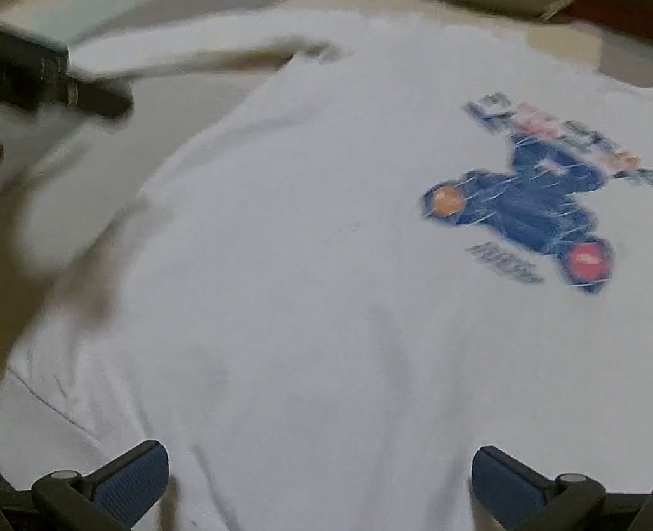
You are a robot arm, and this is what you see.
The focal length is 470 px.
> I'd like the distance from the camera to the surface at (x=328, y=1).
roughly 19.1 inches
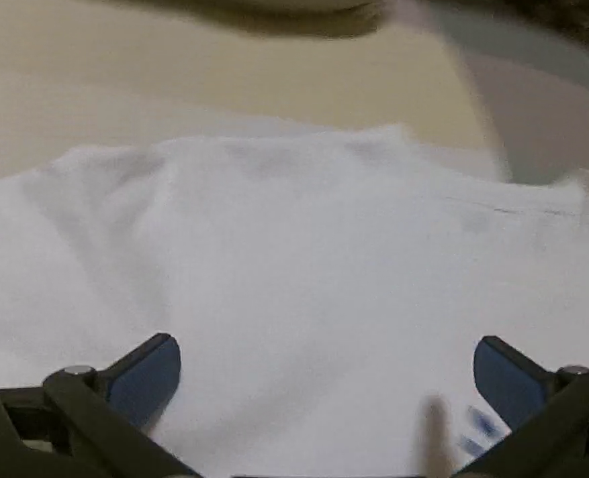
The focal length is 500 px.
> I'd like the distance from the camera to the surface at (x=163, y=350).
roughly 5.1 inches
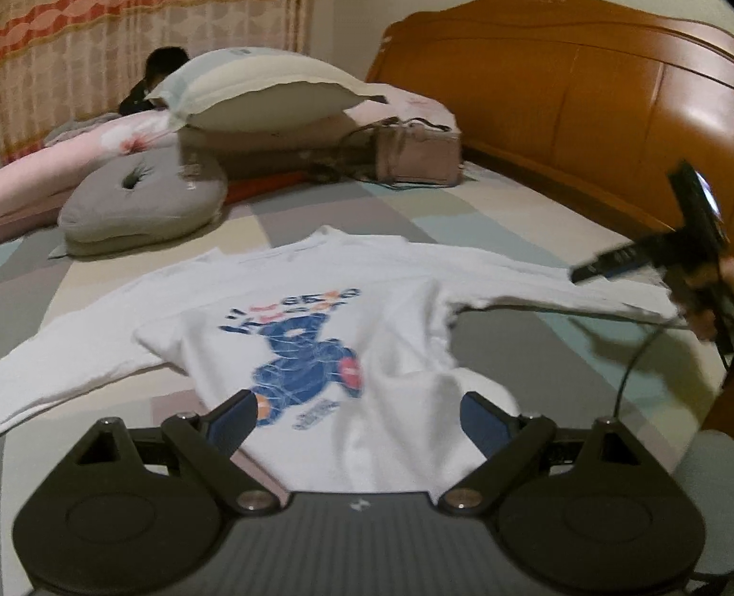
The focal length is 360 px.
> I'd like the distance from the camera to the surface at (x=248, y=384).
roughly 10.7 inches
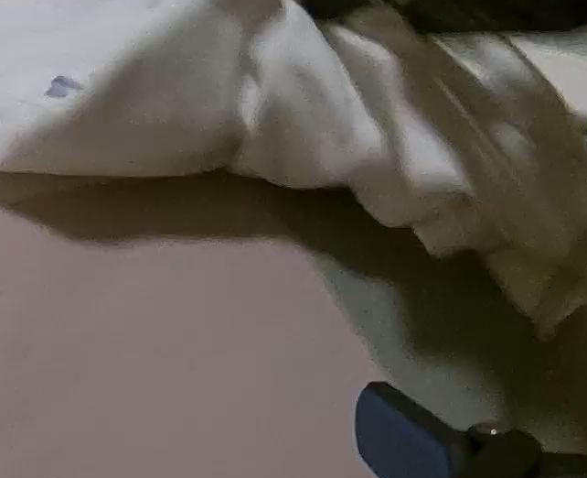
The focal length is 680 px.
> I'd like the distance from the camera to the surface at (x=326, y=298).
roughly 11.0 inches
